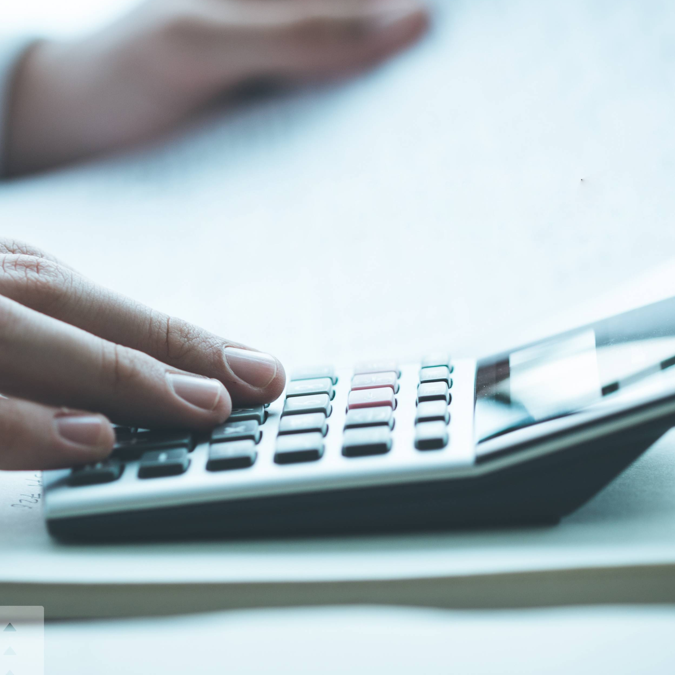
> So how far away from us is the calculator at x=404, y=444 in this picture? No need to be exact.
Around 27 cm.
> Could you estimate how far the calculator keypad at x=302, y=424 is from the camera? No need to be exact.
Around 28 cm.
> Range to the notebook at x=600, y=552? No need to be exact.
Around 24 cm.
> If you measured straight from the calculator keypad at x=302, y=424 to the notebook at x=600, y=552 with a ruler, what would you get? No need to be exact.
Around 8 cm.
